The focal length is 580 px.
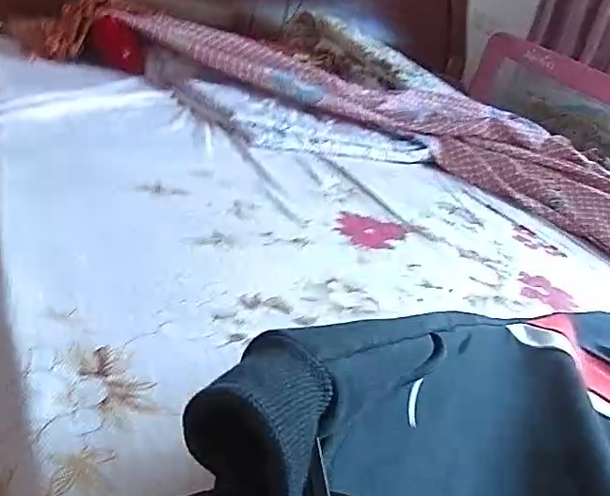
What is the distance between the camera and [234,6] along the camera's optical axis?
67.02 inches

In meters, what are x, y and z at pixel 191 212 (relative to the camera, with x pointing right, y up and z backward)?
(-0.109, 0.035, -0.552)

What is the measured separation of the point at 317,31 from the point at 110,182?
1.122 meters

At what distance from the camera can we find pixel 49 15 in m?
1.392

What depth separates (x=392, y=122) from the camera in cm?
117.9

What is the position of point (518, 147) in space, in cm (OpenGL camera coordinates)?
(45.2, 22.0, -116.4)

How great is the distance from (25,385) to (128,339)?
76 mm

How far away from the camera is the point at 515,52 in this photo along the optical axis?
2.008m

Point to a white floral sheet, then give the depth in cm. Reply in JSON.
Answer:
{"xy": [169, 210], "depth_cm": 54.1}

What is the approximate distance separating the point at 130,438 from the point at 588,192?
3.388 ft

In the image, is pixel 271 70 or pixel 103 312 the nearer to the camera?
pixel 103 312

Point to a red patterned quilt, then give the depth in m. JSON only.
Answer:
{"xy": [546, 153], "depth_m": 1.157}

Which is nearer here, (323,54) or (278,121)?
(278,121)

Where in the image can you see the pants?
(264, 408)

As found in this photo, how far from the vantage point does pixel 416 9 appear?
2.058 meters

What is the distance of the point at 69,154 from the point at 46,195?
0.134 metres

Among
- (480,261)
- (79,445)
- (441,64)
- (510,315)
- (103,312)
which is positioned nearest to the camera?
(79,445)

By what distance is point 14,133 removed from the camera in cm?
62.8

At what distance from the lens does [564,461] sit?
0.282 meters

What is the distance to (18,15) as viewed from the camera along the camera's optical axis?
1.319 m
